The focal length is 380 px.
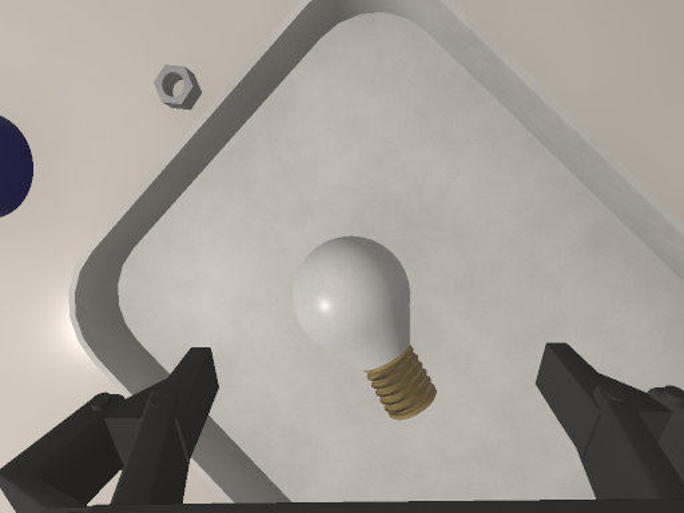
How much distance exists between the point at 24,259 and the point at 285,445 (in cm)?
19.1

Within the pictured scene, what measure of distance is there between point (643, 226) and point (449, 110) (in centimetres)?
10.4

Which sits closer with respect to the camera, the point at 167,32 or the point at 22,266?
the point at 167,32

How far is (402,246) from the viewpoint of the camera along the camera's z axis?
0.198 metres

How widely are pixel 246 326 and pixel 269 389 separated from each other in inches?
1.48

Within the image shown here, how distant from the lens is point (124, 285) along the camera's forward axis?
219mm

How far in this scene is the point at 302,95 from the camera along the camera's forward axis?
7.82 inches

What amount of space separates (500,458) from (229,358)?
6.13 inches

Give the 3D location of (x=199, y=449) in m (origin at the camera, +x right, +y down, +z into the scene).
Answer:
(-0.073, 0.099, 0.195)

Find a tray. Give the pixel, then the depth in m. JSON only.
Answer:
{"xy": [464, 229], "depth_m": 0.194}

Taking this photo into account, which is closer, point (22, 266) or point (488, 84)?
point (488, 84)

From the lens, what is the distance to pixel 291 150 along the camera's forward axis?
7.93 inches

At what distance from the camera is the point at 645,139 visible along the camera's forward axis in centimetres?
18.3

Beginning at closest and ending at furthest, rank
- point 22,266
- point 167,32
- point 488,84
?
point 488,84
point 167,32
point 22,266

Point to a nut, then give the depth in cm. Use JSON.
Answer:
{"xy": [168, 84], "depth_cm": 20.6}

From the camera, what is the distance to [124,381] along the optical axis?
19.2cm

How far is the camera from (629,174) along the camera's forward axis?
155mm

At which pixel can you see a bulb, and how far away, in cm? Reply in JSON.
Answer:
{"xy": [364, 318], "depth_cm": 15.0}

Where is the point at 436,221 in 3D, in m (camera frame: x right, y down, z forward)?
(0.048, -0.018, 0.195)

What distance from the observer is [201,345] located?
216mm
